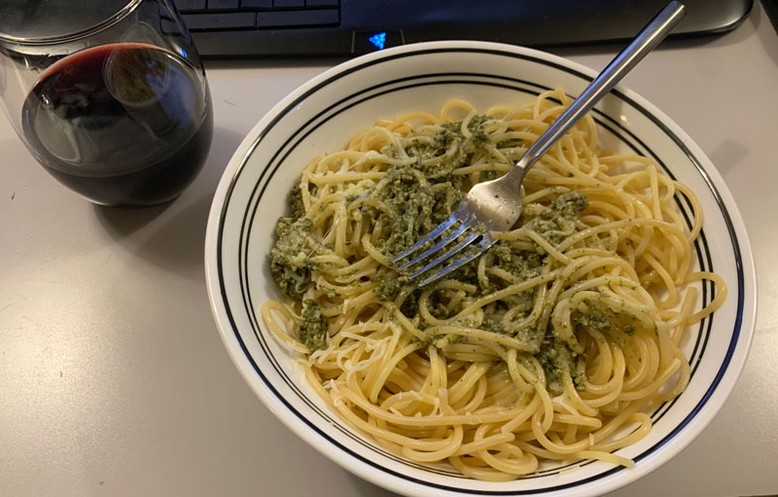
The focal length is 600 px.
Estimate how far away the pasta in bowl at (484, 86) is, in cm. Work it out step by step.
Edge pixels: (204, 267), (755, 267)
Actual size ≈ 25.6 cm
Size in pixels = 755 − 204 = 551 px
Distance from the camera = focal length × actual size / size in pixels = 600 × 25.6 / 551 = 27.9 cm
